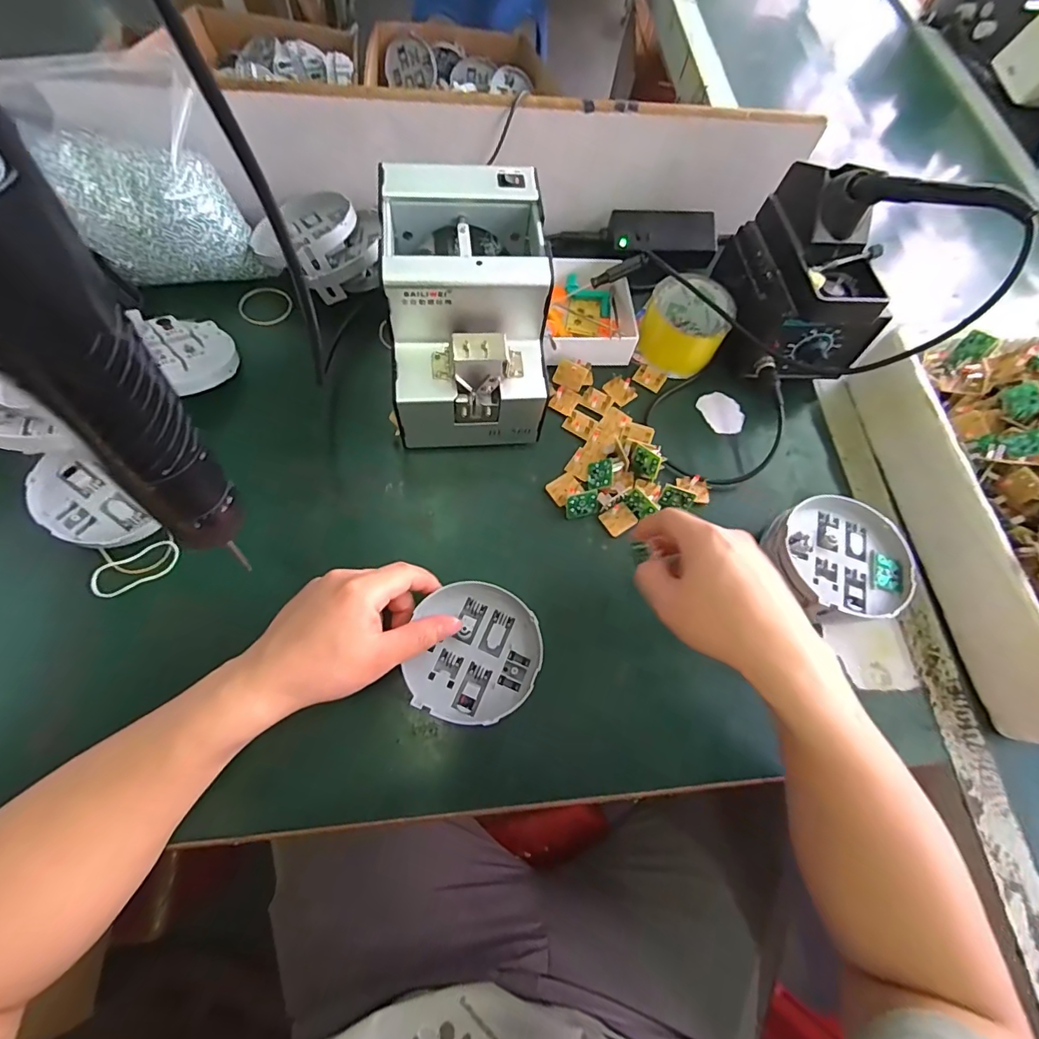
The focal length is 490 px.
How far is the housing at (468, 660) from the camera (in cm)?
37.7
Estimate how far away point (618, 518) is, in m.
0.44
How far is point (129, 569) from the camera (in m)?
0.38
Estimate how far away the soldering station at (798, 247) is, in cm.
47.3
